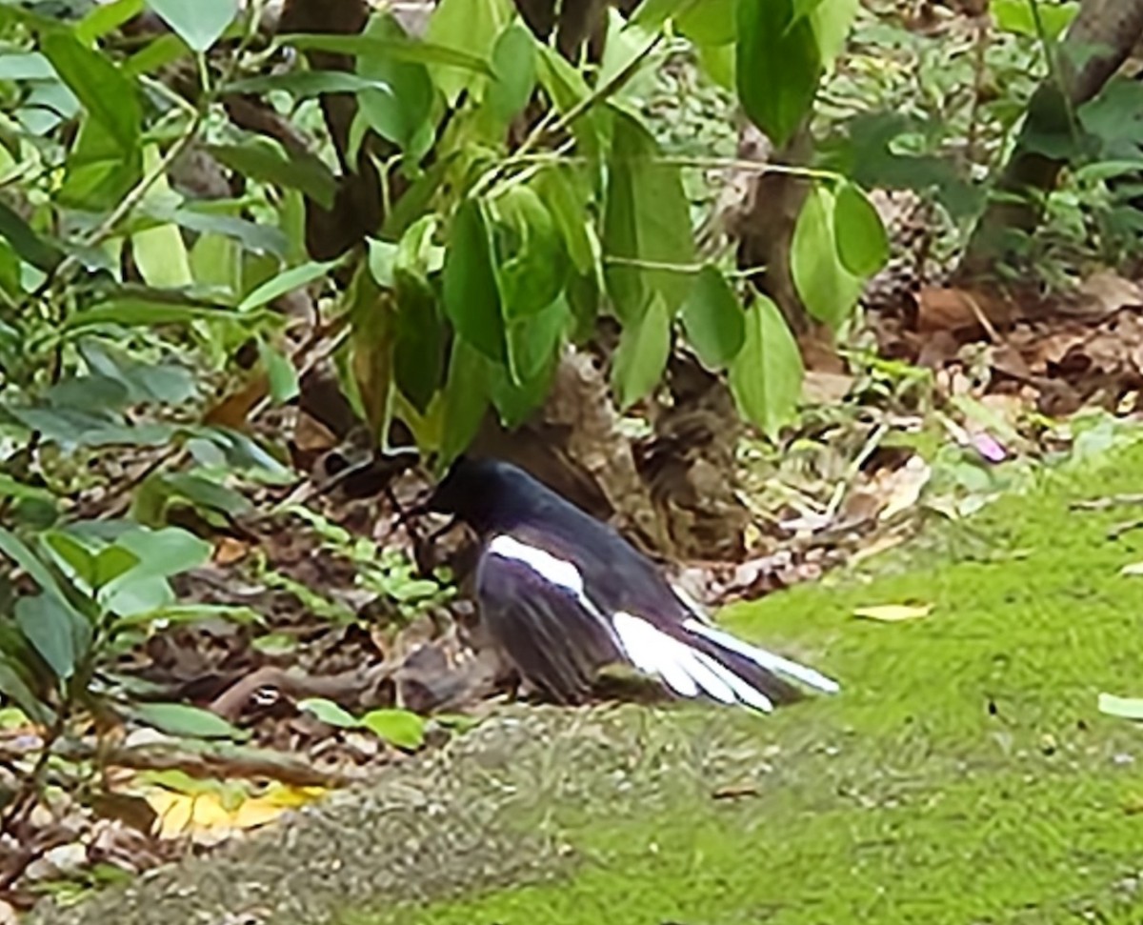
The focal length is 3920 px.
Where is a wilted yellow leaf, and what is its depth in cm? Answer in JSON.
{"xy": [224, 810], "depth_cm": 166.4}
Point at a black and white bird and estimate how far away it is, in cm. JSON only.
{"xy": [596, 601], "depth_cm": 176.9}
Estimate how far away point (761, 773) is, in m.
1.322
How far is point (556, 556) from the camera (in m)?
1.853
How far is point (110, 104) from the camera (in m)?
1.055
